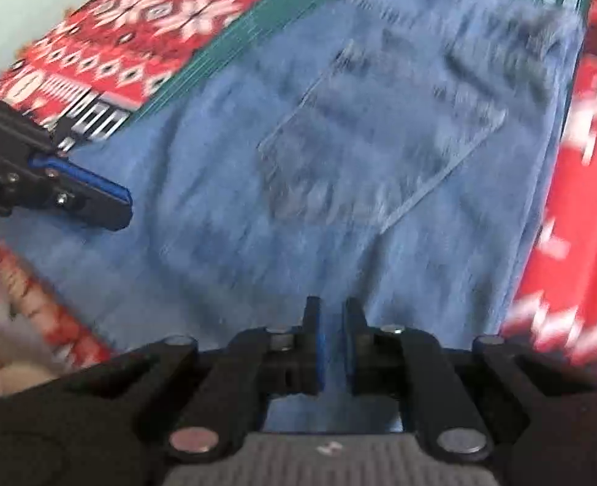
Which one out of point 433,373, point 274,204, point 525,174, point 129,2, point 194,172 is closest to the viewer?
point 433,373

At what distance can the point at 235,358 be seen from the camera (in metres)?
0.088

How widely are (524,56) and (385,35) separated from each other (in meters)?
0.098

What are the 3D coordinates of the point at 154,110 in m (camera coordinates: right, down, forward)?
(-0.118, -0.105, 0.344)

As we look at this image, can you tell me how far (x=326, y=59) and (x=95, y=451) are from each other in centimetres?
29.0

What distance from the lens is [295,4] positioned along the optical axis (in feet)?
1.273

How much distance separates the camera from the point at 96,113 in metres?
0.369

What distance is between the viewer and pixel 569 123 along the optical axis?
0.242m

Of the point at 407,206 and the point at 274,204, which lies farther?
the point at 274,204

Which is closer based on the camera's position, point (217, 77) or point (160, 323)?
point (160, 323)

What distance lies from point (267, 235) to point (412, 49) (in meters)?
0.159

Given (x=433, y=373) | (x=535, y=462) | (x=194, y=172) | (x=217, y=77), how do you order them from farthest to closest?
(x=217, y=77), (x=194, y=172), (x=433, y=373), (x=535, y=462)

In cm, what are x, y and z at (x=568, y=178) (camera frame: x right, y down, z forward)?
(15.1, -3.3, 22.2)

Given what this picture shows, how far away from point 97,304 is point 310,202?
0.420ft

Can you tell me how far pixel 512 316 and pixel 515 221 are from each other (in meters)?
0.046

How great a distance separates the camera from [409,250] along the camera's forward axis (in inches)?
8.16

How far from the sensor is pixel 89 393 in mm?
70

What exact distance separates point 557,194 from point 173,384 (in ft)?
0.729

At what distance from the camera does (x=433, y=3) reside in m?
0.293

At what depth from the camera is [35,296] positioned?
0.272 metres

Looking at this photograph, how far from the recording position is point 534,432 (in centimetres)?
5.4

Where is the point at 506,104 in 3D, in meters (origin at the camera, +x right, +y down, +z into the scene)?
(0.121, -0.079, 0.236)

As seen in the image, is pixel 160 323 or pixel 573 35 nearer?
pixel 160 323
